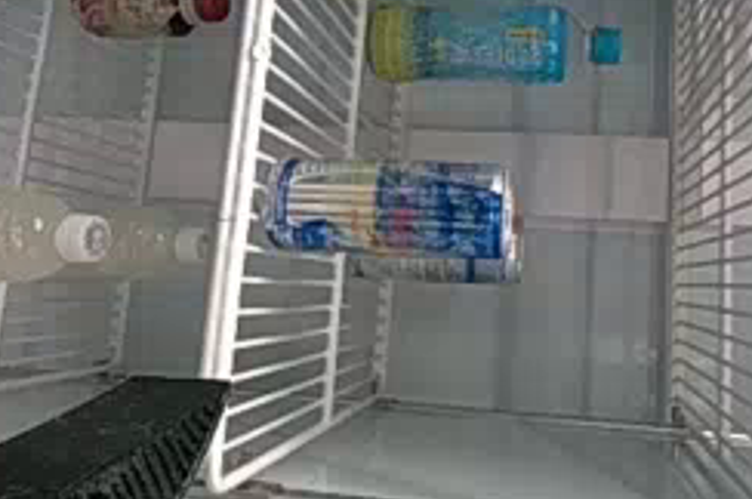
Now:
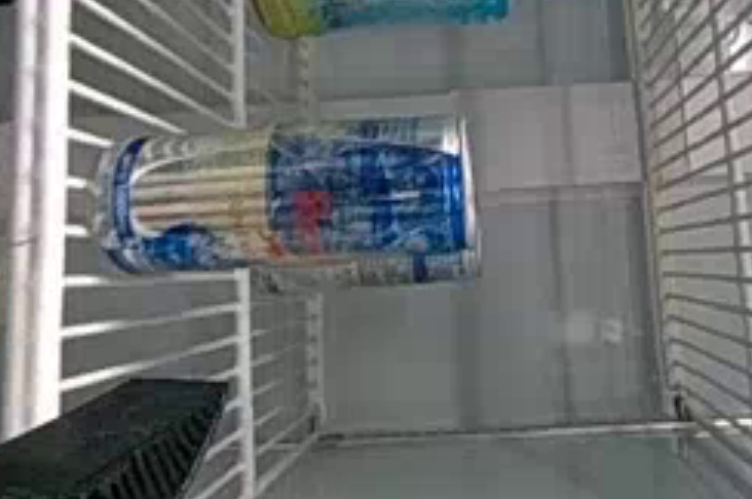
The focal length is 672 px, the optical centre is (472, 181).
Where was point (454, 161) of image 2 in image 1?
[498, 198]
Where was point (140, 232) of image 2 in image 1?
[289, 221]
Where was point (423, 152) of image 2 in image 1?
[478, 189]
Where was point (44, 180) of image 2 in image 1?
[242, 183]
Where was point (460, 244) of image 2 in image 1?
[497, 254]
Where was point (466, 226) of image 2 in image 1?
[502, 242]
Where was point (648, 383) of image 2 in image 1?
[653, 392]
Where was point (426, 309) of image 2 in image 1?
[476, 305]
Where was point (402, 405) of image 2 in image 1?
[447, 384]
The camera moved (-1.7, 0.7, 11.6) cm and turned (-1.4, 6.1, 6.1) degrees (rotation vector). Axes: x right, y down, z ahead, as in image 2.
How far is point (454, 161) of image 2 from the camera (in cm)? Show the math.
In image 1: (498, 198)
Lens distortion: small
Corrected for the turn = (498, 198) rotated by (1.4, -6.1, -6.1) degrees = (427, 183)
Parallax in x = 427 - 454 = -27 px
Pixels from centre = 427 - 472 = -45 px
Depth = (focal length · move right - pixels from centre · move ahead) / parallax = (672 · (-1.7) - (-45) · 11.6) / (-27) = (-1142.4 - (-522)) / (-27) = -620.4 / (-27) = 23.0 cm
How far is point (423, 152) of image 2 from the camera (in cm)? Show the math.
In image 1: (478, 189)
Lens distortion: small
Corrected for the turn = (478, 189) rotated by (1.4, -6.1, -6.1) degrees = (406, 176)
Parallax in y = 176 - 152 = 24 px
Pixels from centre = 176 - 181 = -5 px
Depth = (focal length · move down - pixels from centre · move ahead) / parallax = (672 · 0.7 - (-5) · 11.6) / 24 = (470.4 - (-58)) / 24 = 528.4 / 24 = 22.0 cm
